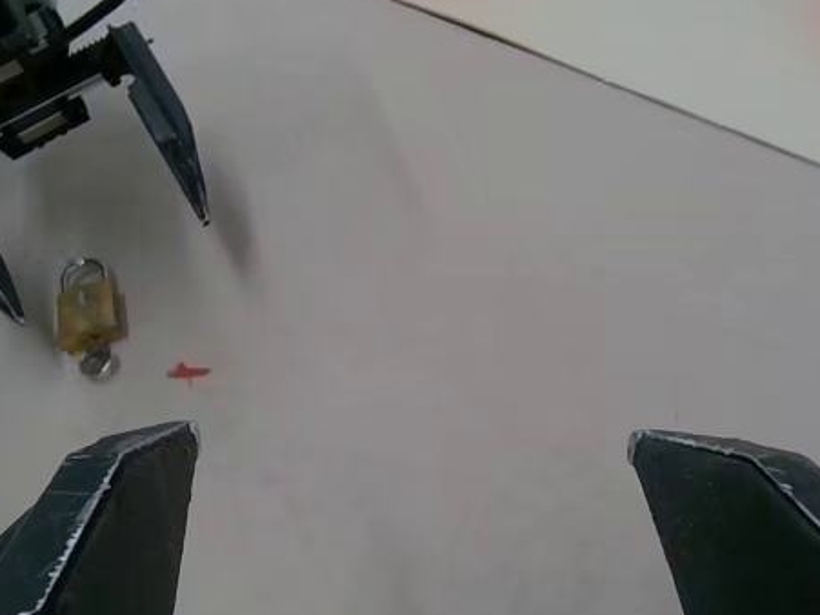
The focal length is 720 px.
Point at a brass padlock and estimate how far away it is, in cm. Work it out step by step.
Pixel: (91, 310)
Opposite edges: (56, 315), (125, 319)
Size in the image = sqrt((125 - 56)^2 + (319 - 315)^2) = 69 px
Physical size: about 2.5 cm
Depth = focal length * physical size / size in the image = 720 * 2.5 / 69 = 26.1 cm
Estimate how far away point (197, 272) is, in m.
0.277
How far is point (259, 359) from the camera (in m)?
0.252
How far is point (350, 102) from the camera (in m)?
0.328
